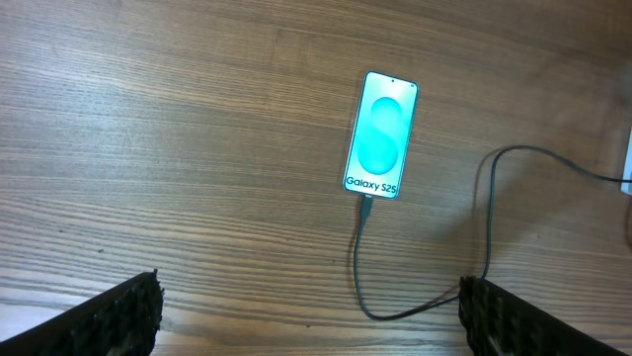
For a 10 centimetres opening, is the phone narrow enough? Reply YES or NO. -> YES
